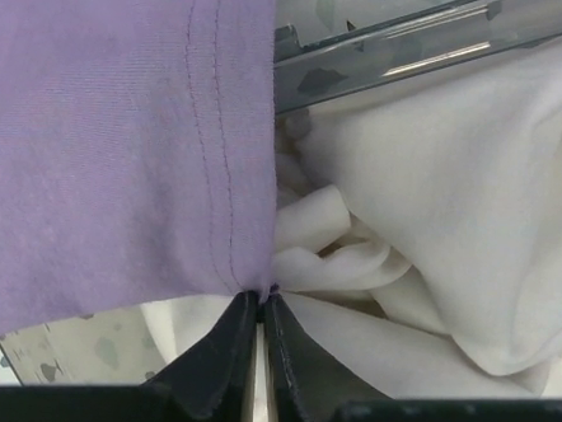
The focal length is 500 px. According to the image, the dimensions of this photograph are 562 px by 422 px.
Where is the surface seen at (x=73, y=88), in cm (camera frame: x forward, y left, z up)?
(12.6, 5.2, 3.1)

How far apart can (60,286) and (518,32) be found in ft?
0.465

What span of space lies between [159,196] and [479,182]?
0.081 meters

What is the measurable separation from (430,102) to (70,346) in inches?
9.38

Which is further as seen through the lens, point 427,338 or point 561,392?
point 561,392

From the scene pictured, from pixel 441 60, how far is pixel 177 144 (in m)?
0.068

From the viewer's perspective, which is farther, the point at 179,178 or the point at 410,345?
the point at 410,345

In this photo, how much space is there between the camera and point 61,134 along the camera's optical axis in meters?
0.130

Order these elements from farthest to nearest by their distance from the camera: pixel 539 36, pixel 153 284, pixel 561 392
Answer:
pixel 561 392, pixel 153 284, pixel 539 36

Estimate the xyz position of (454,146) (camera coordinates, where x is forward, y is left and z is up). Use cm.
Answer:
(12.6, -4.3, 1.6)

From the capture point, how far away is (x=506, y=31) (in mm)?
121

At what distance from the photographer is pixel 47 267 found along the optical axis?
146 millimetres

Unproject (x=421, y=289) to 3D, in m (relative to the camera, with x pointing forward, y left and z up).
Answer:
(0.154, -0.043, -0.024)

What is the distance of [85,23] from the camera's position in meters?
0.133

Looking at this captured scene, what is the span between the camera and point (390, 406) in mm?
35

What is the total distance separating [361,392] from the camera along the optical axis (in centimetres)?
7.7

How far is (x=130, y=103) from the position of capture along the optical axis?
12.2 centimetres

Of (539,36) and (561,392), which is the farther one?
(561,392)

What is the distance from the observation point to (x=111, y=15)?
0.126 meters

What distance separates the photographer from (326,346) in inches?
5.84

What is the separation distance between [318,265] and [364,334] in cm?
2.8

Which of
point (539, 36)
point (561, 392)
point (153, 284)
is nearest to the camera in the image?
point (539, 36)

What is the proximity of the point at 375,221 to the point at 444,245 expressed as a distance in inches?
0.77
